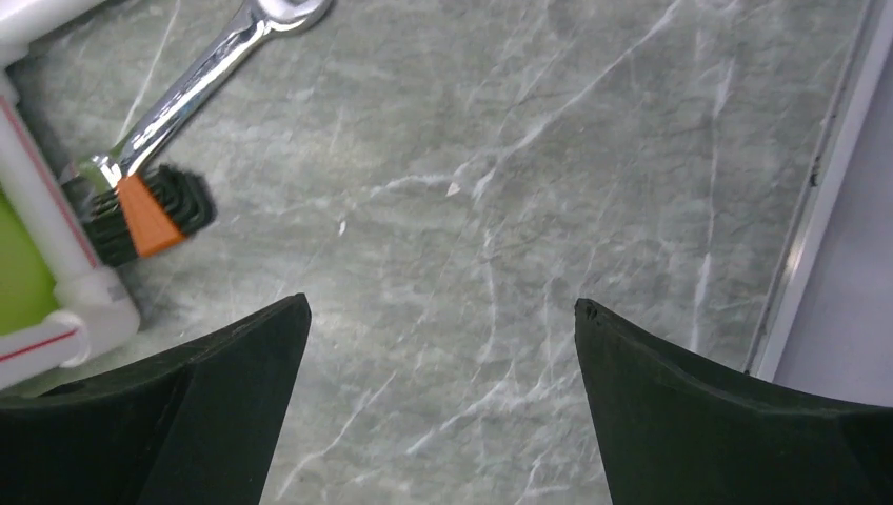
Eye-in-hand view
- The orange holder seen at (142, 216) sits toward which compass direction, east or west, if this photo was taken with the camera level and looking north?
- West
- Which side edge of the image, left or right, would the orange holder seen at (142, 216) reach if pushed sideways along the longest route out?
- Right
